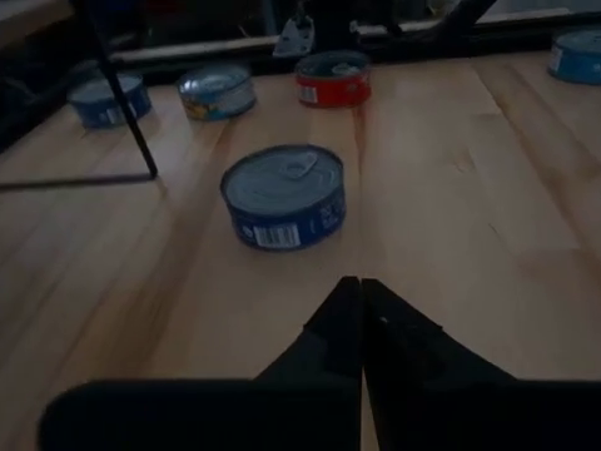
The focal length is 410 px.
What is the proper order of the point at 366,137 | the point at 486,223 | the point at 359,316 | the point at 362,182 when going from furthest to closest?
the point at 366,137
the point at 362,182
the point at 486,223
the point at 359,316

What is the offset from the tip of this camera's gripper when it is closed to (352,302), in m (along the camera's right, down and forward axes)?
(-0.007, -0.003, -0.021)

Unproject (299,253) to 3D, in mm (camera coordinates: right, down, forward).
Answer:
(0, 18, 264)

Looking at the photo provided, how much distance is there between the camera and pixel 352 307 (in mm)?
85

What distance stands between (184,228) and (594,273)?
10.45 inches

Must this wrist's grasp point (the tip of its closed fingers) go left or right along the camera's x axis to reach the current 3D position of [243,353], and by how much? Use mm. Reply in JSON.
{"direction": "left", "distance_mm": 47}

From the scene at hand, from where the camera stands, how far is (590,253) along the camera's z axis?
22.5cm

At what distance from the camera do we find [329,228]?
10.56 inches

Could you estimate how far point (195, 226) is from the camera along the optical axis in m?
0.30

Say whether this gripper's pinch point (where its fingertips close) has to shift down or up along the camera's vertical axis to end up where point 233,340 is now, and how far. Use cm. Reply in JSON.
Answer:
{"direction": "down", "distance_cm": 4.2}

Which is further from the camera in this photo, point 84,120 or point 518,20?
point 518,20

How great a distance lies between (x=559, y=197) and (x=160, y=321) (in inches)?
10.64

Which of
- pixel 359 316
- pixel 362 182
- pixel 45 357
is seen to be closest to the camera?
pixel 359 316

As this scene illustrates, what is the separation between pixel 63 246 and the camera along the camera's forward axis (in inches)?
12.17

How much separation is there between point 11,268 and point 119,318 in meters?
0.11

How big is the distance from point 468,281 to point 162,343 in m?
0.17

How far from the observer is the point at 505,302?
21.0 cm

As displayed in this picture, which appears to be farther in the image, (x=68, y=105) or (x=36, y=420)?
(x=68, y=105)

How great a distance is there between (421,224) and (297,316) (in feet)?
0.34

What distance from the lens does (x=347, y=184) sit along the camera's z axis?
0.32m

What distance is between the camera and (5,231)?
33.5 cm

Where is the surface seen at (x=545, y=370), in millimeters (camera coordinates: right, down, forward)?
(113, 67, 178)

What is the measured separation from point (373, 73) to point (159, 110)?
0.26 metres

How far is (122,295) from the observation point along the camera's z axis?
26.0cm

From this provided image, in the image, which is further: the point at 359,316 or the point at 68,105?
the point at 68,105

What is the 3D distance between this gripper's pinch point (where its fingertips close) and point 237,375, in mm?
120

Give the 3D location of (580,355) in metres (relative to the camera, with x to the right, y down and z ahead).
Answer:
(0.132, 0.061, 0.181)
